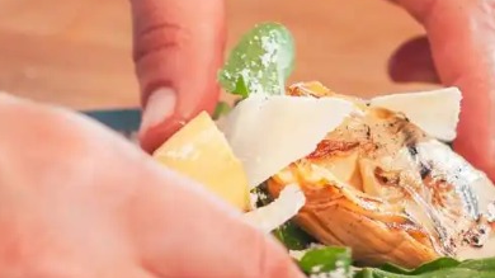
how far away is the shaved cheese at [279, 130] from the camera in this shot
I'd say 421 millimetres.
